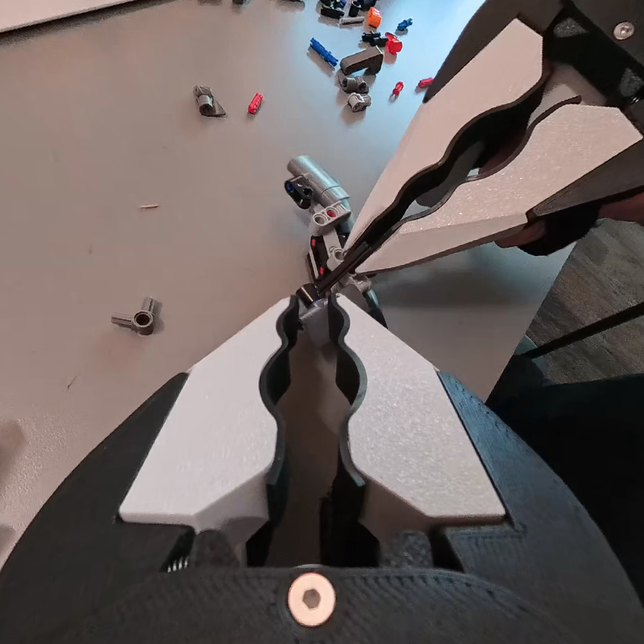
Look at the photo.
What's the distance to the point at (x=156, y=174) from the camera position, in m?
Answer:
0.188m.
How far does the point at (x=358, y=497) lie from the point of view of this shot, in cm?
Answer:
6.9cm.
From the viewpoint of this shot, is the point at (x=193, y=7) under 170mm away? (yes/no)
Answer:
No.
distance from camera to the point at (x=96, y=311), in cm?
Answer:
15.1cm.
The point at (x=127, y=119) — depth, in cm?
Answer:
19.7cm.
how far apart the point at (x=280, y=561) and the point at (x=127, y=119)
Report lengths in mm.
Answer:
218mm.
